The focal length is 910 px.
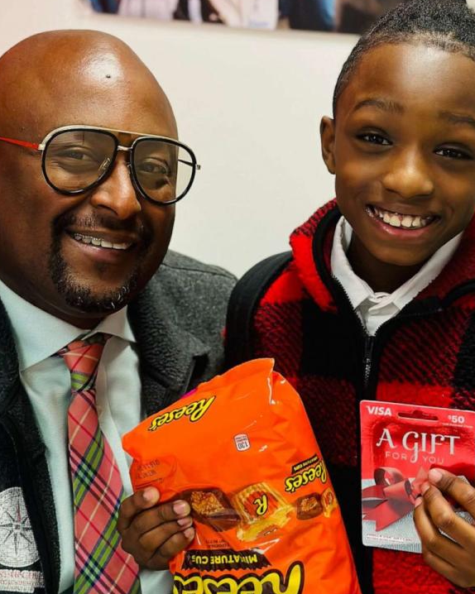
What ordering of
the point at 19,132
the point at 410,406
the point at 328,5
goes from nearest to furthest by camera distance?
the point at 410,406
the point at 19,132
the point at 328,5

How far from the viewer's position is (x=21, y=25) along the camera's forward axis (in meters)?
2.30

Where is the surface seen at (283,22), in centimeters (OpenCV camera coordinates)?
(10, -58, 194)

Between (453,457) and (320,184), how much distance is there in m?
1.10

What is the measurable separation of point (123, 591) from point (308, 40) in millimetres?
1193

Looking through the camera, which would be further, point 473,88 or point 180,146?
point 180,146

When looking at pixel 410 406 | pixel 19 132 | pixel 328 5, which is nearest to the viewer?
pixel 410 406

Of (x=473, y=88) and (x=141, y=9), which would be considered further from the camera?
(x=141, y=9)

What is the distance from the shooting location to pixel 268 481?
3.57 feet

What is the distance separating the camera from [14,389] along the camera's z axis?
49.3 inches

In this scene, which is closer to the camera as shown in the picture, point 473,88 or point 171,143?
point 473,88

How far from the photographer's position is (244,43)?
2008mm

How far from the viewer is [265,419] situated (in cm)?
109

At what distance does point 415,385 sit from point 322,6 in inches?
40.5

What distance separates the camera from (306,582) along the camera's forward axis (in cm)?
107

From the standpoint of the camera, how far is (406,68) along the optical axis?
3.35 feet

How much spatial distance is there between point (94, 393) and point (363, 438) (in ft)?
1.53

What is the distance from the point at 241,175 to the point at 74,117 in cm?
89

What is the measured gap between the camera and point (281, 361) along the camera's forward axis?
1.25 meters

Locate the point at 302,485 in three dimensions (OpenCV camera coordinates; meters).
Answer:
(0.08, 0.23, 1.09)

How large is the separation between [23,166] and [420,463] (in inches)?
26.0

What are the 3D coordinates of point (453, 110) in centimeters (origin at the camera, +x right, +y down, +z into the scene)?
(24, -21, 101)

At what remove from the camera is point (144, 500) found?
3.75ft
